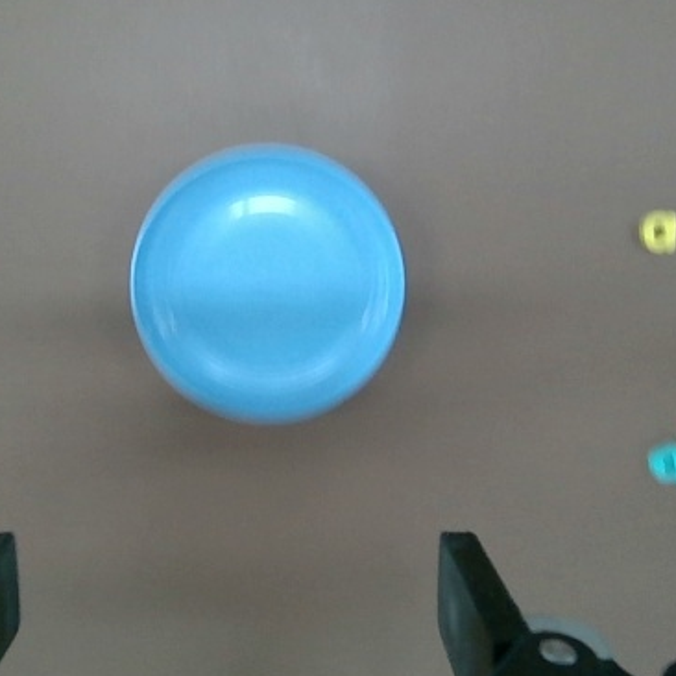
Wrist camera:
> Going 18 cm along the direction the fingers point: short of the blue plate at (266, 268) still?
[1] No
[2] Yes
[2] Yes
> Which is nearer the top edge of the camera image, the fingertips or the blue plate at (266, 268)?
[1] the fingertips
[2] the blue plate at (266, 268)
[2] the blue plate at (266, 268)
